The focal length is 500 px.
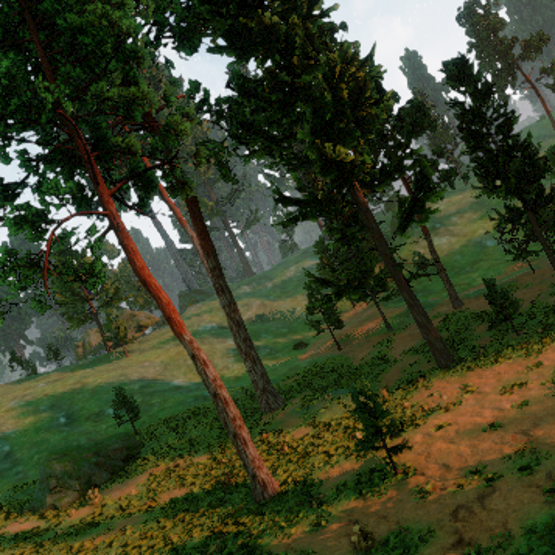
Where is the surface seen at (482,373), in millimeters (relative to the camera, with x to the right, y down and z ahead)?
(10487, 4855, 24588)

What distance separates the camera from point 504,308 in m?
27.2

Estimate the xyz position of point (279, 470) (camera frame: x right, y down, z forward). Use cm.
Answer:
(18, 833, 2215)

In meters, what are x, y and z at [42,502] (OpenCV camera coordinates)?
(-12.33, 11.94, 28.54)

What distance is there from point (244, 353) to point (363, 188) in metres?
12.8

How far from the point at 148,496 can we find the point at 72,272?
1138 cm

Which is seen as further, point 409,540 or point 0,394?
point 0,394

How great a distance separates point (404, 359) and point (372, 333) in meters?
9.71

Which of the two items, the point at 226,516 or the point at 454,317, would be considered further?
the point at 454,317

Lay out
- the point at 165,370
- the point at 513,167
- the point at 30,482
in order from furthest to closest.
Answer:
the point at 165,370
the point at 30,482
the point at 513,167

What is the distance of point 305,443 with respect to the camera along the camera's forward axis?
24283 mm

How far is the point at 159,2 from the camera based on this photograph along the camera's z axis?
2514 centimetres

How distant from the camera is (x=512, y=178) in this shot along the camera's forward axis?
27901mm

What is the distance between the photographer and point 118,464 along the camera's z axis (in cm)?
3061

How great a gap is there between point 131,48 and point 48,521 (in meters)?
23.1

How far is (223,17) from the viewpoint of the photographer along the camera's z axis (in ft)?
87.6

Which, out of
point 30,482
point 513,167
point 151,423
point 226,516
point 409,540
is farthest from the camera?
point 151,423

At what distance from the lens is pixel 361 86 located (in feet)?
78.8

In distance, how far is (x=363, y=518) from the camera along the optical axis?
53.8 ft

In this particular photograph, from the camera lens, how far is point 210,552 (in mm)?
17847

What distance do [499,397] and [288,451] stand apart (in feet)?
32.6

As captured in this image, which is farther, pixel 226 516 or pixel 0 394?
pixel 0 394

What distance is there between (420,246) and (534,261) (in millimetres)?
18052
